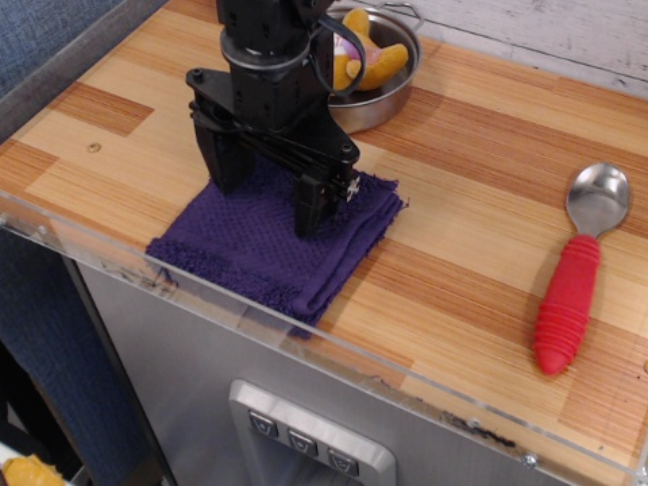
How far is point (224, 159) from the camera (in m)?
0.429
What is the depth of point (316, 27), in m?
0.375
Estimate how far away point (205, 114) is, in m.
0.415
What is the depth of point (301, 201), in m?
0.402
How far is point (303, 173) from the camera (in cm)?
39.0
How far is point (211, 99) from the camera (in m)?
0.404
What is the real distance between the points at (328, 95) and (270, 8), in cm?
7.9
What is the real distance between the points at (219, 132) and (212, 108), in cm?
1.3
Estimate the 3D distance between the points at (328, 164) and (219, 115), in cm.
6.7
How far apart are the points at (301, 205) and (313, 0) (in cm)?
10.7
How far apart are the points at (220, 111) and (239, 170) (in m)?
0.045
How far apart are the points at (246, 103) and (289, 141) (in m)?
0.027
